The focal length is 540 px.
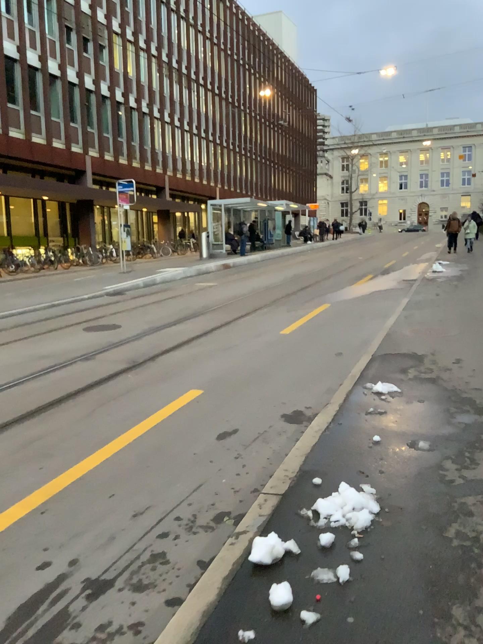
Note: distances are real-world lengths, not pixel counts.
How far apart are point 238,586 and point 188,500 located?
3.22 feet

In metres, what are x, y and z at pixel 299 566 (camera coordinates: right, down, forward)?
(0.26, 1.12, 2.40)

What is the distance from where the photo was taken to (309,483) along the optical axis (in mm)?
3197

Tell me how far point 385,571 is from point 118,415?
10.0 ft

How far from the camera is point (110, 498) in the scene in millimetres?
3324

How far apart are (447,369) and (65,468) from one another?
11.2 feet

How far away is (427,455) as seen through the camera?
3.43m

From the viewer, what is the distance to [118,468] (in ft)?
12.3

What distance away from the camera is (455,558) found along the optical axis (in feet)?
7.84

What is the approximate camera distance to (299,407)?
4777 mm

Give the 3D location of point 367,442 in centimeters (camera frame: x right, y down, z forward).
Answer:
(88, 88, 371)

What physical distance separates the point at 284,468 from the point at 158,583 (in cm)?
122

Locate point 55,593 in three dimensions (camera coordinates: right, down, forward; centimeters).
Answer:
(-86, 129, 248)

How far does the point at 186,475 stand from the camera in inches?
142

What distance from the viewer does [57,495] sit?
11.1 ft

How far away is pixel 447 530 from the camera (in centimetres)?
259
